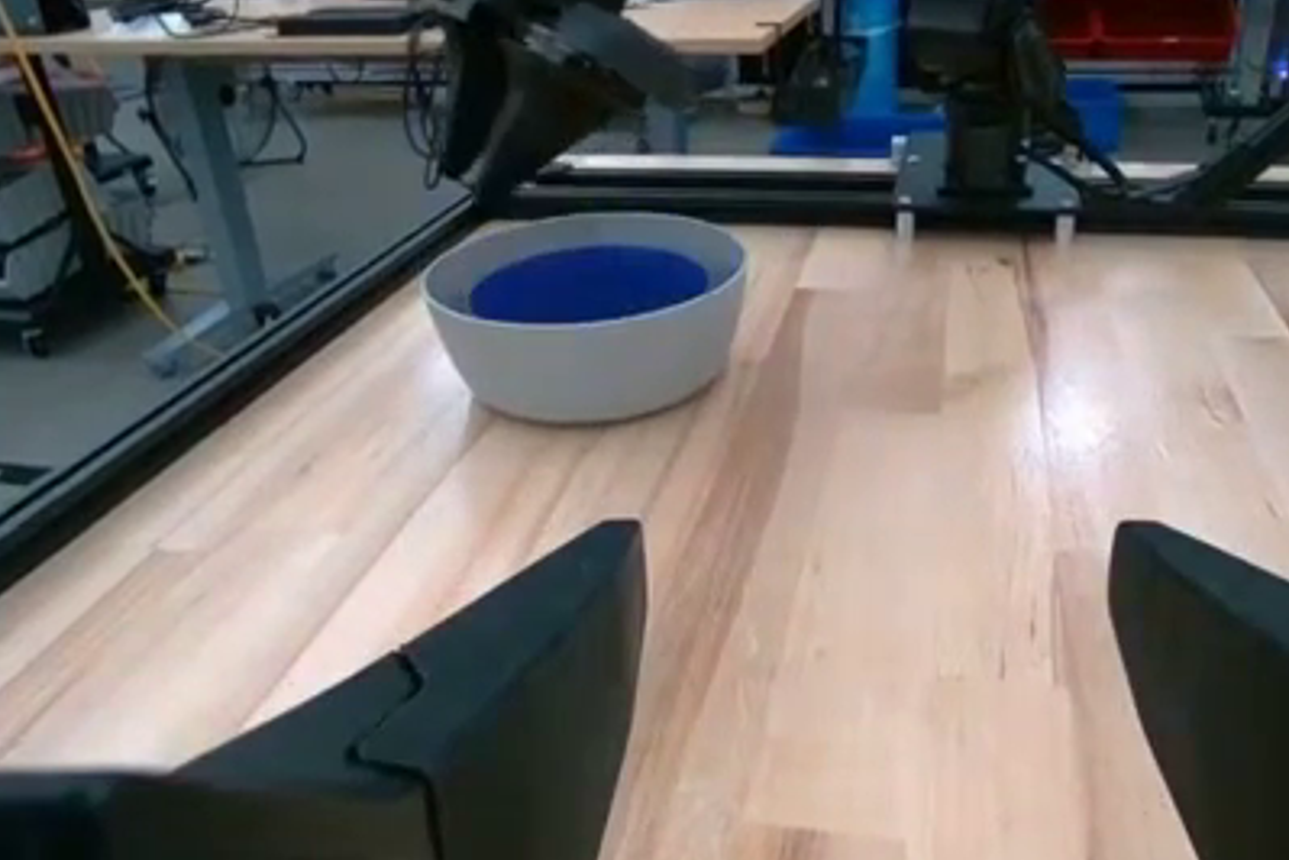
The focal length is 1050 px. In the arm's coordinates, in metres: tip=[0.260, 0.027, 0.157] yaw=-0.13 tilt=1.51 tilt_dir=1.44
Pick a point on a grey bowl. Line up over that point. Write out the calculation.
Grey bowl: at (586, 357)
Going straight down, the gripper lands: below the picture
Error right in the picture ≈ -0.104 m
Error up in the picture ≈ 0.349 m
Picture right, in the arm's axes = (cos(yaw), sin(yaw)) = (cos(-0.13), sin(-0.13)) = (0.992, -0.130)
Picture up, in the arm's axes = (-sin(yaw), cos(yaw)) = (0.130, 0.992)
Move = error right · picture right + error up · picture up = -0.104 · (0.992, -0.130) + 0.349 · (0.130, 0.992) = (-0.058, 0.360) m
Target = tip + move = (0.260, 0.027) + (-0.058, 0.360) = (0.202, 0.387) m
Length of the move = √((-0.058)² + 0.360²) = 0.365 m
Lined up already (within 0.02 m)? 0.365 ≥ 0.02, so no
